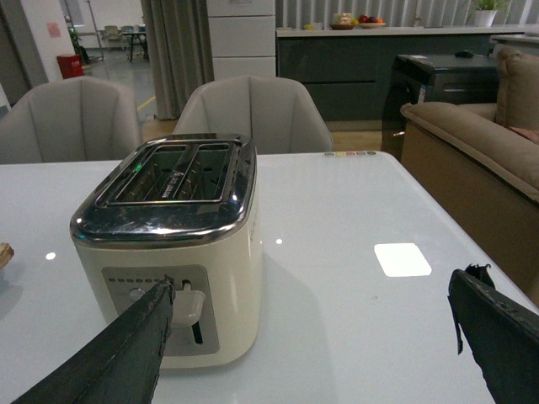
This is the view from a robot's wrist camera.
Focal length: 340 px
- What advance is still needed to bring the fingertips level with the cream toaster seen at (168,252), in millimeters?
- Approximately 125 mm
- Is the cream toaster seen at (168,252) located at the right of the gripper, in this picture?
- No
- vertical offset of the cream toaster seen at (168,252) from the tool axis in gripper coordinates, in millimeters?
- Down: 88 mm
